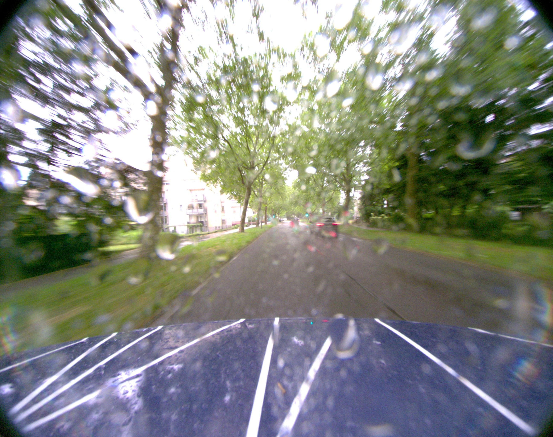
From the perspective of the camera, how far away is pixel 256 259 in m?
8.04

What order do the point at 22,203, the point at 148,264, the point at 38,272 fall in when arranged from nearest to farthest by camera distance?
1. the point at 148,264
2. the point at 38,272
3. the point at 22,203

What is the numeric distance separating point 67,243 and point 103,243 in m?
2.07

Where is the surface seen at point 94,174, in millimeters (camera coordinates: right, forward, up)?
(-9999, 10613, 2527)

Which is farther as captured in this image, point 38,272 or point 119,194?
point 119,194

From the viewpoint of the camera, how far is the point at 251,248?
449 inches

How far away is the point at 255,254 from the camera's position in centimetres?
923

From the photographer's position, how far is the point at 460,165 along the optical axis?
1396 centimetres

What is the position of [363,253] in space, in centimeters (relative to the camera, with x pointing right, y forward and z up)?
(371, 839, -141)

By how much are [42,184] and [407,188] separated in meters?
24.0

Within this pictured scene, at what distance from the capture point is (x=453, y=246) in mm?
8231

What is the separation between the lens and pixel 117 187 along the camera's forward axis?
13.2m

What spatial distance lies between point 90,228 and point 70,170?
366cm

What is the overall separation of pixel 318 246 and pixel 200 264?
621cm

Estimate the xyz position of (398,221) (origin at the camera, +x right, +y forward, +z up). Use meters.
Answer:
(15.05, 24.18, -0.11)

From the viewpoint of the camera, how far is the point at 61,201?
40.6 feet

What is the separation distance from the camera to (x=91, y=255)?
36.2 feet

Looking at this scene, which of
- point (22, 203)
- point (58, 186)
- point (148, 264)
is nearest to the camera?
point (148, 264)

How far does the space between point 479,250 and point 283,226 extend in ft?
103

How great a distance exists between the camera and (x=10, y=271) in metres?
7.31

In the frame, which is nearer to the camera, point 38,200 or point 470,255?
point 470,255

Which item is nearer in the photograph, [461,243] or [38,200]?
[461,243]

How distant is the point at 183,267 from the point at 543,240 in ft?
59.5
